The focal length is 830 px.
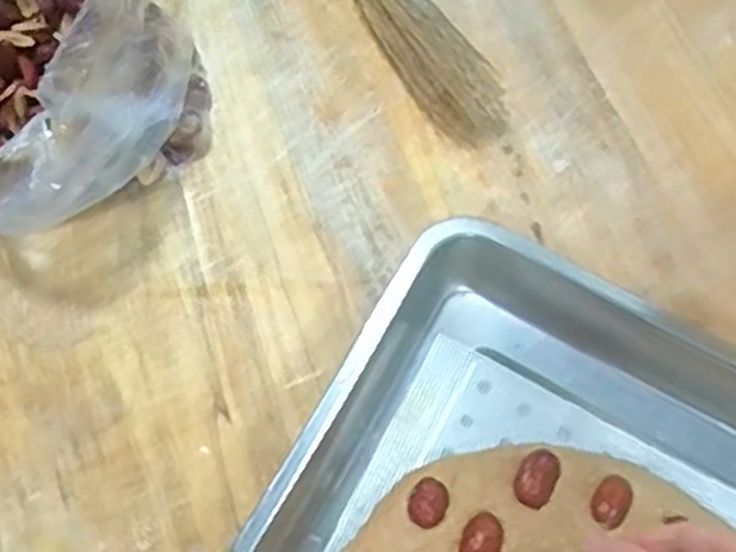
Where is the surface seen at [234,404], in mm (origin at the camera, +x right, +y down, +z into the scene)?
(-83, 78, 516)

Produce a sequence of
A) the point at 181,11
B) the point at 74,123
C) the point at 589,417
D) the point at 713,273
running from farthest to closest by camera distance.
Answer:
the point at 181,11 > the point at 713,273 > the point at 589,417 > the point at 74,123

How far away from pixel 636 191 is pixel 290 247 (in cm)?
23.9

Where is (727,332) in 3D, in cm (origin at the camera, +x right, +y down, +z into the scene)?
(21.8, 3.2, 55.3)

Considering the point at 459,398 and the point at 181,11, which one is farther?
the point at 181,11

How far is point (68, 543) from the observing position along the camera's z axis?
18.95 inches

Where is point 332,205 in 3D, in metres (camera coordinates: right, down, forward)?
(-0.026, -0.050, 0.576)

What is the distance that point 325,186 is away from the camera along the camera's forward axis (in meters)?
0.582

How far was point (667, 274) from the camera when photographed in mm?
569

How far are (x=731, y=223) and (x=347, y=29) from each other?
0.304 meters

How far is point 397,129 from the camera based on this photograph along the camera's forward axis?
60.3 cm

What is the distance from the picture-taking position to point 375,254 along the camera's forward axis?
22.10 inches

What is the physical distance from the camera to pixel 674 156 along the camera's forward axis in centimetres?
60.5

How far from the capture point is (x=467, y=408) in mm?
516

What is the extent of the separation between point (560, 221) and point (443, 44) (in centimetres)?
14.4

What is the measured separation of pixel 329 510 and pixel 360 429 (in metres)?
0.048

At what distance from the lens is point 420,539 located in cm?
46.6

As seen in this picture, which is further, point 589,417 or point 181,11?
point 181,11

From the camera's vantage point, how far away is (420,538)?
46.6 centimetres

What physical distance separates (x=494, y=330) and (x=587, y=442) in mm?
81

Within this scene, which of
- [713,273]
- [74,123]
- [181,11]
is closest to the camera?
[74,123]

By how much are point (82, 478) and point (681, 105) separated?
0.485m

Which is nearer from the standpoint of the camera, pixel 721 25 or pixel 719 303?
pixel 719 303
